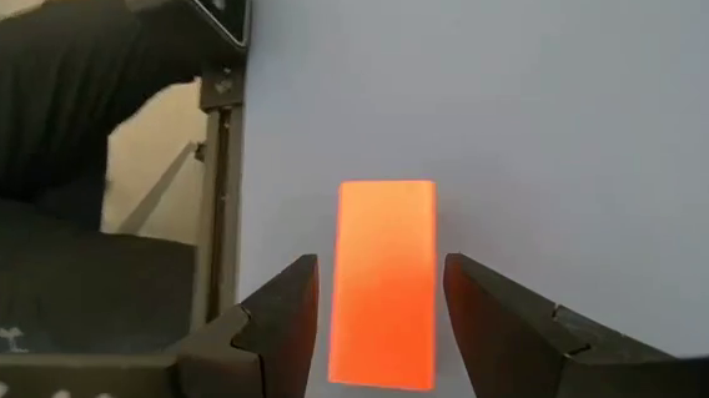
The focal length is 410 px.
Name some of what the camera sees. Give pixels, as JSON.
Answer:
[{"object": "red brick", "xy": [386, 280]}]

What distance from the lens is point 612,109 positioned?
0.450 ft

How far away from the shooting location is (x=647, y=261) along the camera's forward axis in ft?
0.403

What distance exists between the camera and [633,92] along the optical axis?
137 millimetres

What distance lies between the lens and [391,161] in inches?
5.83

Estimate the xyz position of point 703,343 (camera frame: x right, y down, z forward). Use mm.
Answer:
(97, 40, 115)

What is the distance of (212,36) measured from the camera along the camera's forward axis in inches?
6.38

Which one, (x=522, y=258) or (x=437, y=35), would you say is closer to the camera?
(x=522, y=258)

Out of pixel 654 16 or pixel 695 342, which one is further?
pixel 654 16

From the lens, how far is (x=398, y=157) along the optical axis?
5.83 inches

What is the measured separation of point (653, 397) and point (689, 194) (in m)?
0.110

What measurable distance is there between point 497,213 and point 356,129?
60mm

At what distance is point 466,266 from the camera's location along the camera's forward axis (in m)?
0.096

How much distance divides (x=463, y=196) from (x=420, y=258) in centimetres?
5.5

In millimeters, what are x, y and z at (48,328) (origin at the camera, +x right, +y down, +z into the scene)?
(-280, 119, 357)

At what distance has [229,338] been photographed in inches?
2.40

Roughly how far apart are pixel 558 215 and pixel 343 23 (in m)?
0.112

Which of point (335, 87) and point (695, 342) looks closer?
point (695, 342)
